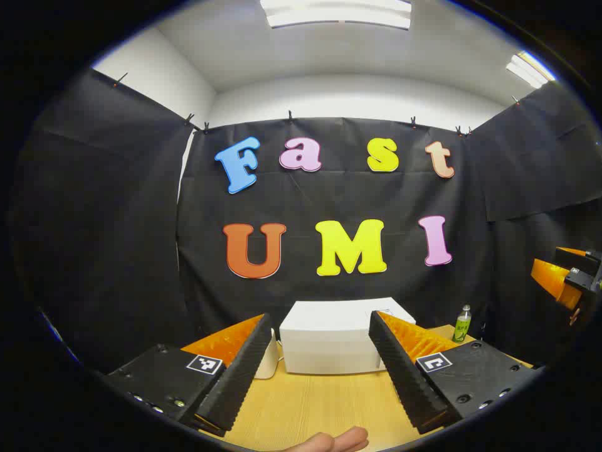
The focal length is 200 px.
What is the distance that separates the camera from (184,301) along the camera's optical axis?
2.857 feet

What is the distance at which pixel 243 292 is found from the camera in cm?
93.1

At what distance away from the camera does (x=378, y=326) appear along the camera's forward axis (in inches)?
4.68

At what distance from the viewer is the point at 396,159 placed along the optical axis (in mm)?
1015

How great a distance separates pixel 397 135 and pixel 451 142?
416 mm

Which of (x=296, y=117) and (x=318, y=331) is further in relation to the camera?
(x=296, y=117)

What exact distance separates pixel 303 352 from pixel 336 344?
4.10 inches

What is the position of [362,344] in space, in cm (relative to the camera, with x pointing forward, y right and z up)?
(46.7, 16.9, -39.2)

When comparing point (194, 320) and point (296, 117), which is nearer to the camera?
point (194, 320)

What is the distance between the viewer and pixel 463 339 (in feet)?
1.560

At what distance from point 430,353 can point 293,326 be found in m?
0.524

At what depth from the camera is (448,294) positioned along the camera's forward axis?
2.762 ft

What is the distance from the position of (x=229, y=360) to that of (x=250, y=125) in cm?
132.4

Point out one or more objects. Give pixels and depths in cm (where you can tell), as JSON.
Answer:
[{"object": "square black-and-white coded marker", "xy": [204, 363], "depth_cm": 6.5}, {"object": "smooth white microwave oven", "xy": [332, 342], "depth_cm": 48.0}, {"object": "glossy plastic bottle", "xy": [462, 324], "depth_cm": 49.3}, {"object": "pale wood-grain table", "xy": [312, 401]}]

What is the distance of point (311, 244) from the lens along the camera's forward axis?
980 millimetres

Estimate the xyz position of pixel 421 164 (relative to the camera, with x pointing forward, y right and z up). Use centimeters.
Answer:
(98.0, 70.1, 42.3)

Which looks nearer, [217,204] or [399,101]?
[217,204]

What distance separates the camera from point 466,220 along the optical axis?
2.907ft
